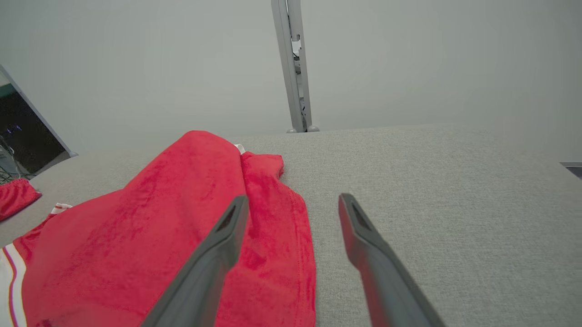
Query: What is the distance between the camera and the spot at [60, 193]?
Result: Approx. 40 cm.
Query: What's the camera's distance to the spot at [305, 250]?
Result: Approx. 23 cm.
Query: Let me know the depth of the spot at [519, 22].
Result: Approx. 48 cm.
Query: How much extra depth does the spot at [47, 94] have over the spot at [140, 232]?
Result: Approx. 51 cm.
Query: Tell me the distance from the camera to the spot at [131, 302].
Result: Approx. 21 cm.
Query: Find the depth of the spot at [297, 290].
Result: Approx. 20 cm.
